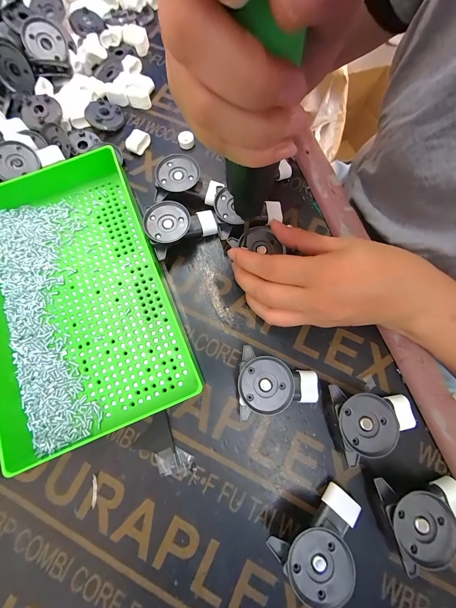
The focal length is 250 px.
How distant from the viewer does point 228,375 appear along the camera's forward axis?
0.726 ft

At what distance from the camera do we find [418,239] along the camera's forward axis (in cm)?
22.5

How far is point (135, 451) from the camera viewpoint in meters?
0.21

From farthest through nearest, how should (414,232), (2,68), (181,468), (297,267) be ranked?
(2,68) > (414,232) > (181,468) > (297,267)

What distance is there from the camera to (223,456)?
205 mm

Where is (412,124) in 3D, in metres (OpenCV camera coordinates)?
(0.145, -0.141, 0.196)

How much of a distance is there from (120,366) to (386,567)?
0.25m

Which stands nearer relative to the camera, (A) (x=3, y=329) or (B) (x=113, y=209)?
(A) (x=3, y=329)

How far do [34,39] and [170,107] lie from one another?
0.517ft

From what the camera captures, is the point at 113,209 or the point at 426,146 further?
the point at 113,209

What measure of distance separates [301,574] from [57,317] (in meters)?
0.27

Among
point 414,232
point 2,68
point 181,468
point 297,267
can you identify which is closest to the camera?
point 297,267

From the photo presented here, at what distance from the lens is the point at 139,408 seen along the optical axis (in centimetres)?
20.5

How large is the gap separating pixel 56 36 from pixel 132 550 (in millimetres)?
514

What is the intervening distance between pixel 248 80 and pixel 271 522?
26.9cm

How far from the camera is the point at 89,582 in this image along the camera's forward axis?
0.19 metres

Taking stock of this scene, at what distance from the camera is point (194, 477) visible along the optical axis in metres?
0.20

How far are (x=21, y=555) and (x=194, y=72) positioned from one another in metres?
0.33

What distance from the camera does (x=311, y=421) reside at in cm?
20.9

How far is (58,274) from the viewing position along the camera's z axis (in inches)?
9.21

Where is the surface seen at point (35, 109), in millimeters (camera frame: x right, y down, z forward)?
(-213, -215, 275)

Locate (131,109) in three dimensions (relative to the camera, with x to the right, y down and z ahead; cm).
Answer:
(-11.7, -23.5, 30.1)

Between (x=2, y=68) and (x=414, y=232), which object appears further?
(x=2, y=68)
